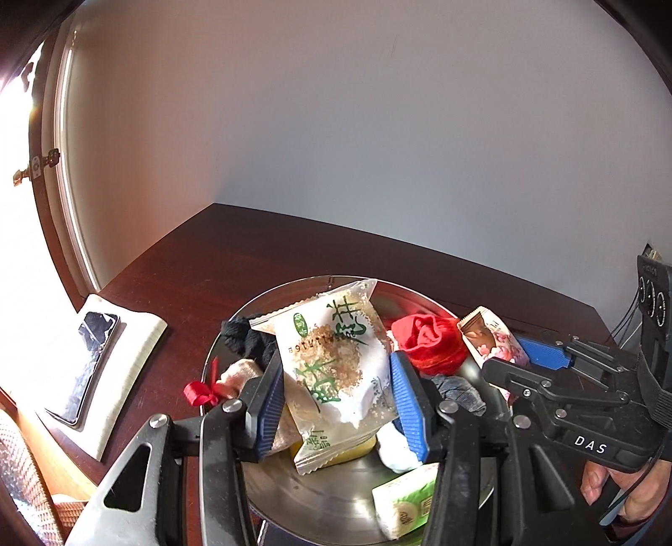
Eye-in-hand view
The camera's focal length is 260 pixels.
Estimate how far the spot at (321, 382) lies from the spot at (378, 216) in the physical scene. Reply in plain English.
It comes to 46.2 cm.
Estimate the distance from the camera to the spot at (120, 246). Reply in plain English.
Around 67.8 cm.
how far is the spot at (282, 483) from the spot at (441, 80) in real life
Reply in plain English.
Around 61.1 cm.
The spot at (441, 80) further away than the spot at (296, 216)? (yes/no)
No.
